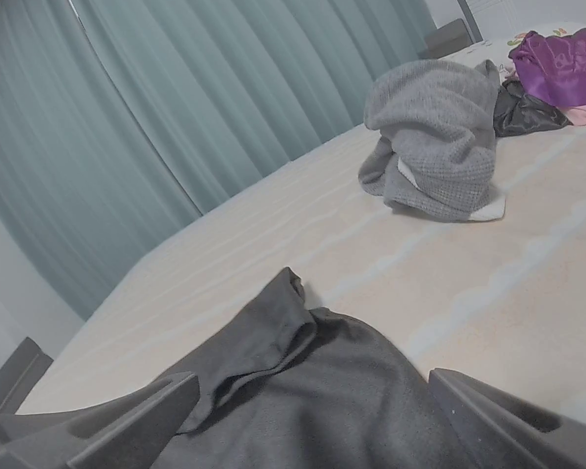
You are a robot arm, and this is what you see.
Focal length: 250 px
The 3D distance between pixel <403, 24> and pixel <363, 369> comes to 169 cm.
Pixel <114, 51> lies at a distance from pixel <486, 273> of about 179 cm.
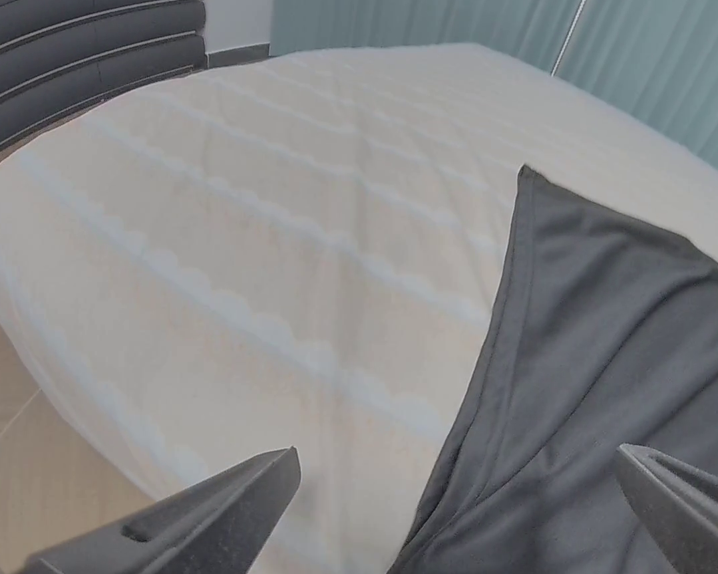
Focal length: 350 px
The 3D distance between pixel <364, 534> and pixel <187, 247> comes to 19 cm.
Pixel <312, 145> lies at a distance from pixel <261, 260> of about 15 cm.
